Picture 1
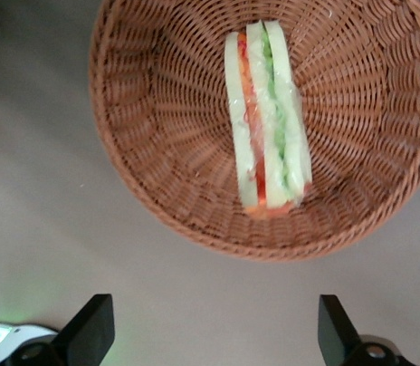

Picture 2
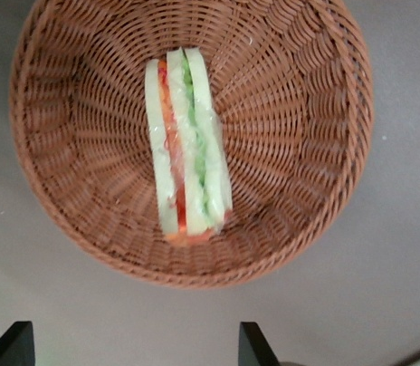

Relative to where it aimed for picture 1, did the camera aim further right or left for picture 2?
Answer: Right
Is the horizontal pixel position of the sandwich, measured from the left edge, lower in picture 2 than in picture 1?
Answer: Yes
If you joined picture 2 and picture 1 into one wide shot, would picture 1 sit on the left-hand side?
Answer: Yes
